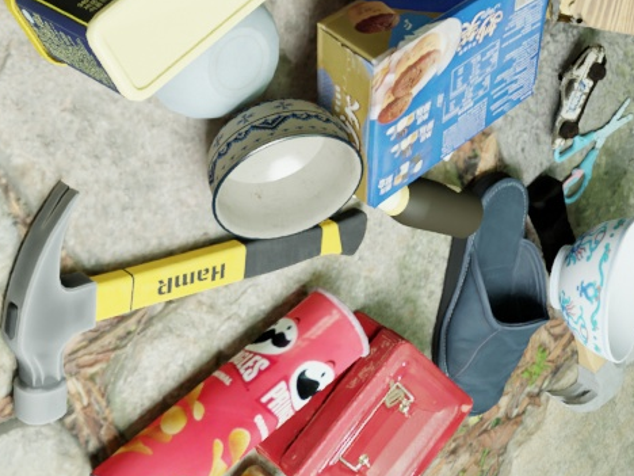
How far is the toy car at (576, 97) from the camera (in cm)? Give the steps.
Edge pixels: (599, 44), (553, 147)
Physical size across the view ≈ 11.1 cm
Size in pixels = sqrt((599 - 553)^2 + (147 - 44)^2) = 113 px
Focal length ≈ 1240 px
Distance = focal length * physical size / size in pixels = 1240 * 11.1 / 113 = 121.8 cm
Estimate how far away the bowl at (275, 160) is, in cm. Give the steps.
Edge pixels: (208, 168), (361, 168)
Physical size across the view ≈ 11.5 cm
Size in pixels = 361 - 208 = 153 px
Distance = focal length * physical size / size in pixels = 1240 * 11.5 / 153 = 93.2 cm
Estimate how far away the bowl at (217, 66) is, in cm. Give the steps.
Edge pixels: (161, 105), (271, 14)
Physical size across the view ≈ 10.4 cm
Size in pixels = sqrt((271 - 161)^2 + (105 - 14)^2) = 143 px
Distance = focal length * physical size / size in pixels = 1240 * 10.4 / 143 = 90.2 cm
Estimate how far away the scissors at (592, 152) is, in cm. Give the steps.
Edge pixels: (631, 99), (563, 199)
Physical size across the view ≈ 12.6 cm
Size in pixels = sqrt((631 - 563)^2 + (199 - 99)^2) = 121 px
Distance = focal length * physical size / size in pixels = 1240 * 12.6 / 121 = 129.1 cm
